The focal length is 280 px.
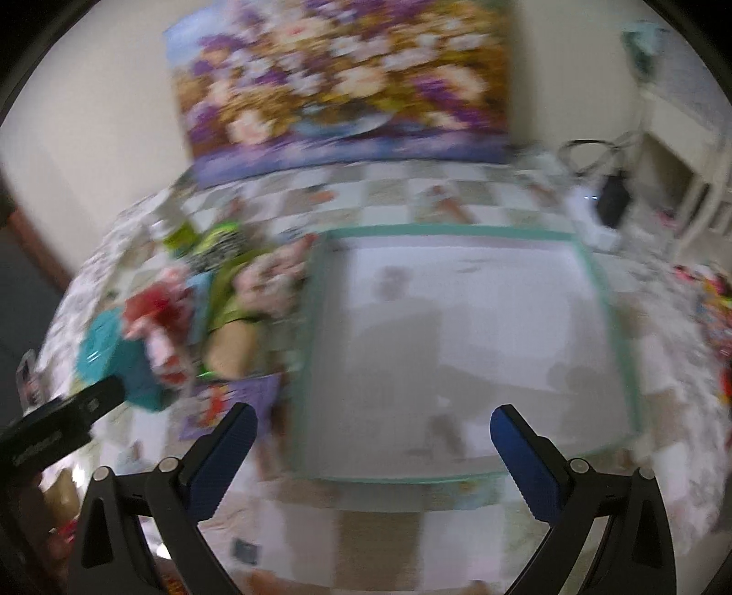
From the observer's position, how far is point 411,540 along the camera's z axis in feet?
0.502

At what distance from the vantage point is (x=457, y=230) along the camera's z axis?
273 mm

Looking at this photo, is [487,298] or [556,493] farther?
[487,298]

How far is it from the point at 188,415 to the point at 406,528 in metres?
0.200

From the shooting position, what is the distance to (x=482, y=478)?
0.157 meters

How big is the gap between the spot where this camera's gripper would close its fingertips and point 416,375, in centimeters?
9.7

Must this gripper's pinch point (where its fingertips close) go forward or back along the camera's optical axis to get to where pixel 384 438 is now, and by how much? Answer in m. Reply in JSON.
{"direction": "forward", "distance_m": 0.067}

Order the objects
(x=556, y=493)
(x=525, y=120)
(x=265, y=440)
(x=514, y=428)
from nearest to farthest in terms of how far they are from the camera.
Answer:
(x=556, y=493) → (x=514, y=428) → (x=265, y=440) → (x=525, y=120)

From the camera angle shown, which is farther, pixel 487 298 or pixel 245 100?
pixel 245 100

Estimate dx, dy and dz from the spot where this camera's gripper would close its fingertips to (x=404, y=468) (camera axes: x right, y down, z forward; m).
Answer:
(0.023, 0.069, 0.053)

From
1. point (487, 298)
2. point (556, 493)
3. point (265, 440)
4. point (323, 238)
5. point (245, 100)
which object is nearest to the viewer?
point (556, 493)

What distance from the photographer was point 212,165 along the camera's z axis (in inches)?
16.54

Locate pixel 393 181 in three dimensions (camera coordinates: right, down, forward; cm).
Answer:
(3.2, -20.4, 37.0)

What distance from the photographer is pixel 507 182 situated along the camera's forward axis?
357 mm

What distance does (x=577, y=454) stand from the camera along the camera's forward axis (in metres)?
0.165

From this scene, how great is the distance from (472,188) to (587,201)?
18.1cm

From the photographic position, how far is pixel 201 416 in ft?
0.644

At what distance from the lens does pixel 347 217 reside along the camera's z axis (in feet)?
1.095

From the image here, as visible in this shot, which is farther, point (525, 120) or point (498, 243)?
point (525, 120)

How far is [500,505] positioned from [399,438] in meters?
0.096

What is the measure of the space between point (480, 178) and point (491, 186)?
0.027 meters

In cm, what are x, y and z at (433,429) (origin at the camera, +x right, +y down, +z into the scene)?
(4.7, 7.9, 19.6)

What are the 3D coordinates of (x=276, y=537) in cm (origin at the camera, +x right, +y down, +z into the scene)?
(-7.1, 16.1, 15.7)

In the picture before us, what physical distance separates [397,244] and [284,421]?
0.679 ft

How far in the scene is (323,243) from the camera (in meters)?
0.274

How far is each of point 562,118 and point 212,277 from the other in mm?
665

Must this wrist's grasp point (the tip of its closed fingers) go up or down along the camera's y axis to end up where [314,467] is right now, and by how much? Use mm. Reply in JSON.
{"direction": "down", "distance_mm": 71}
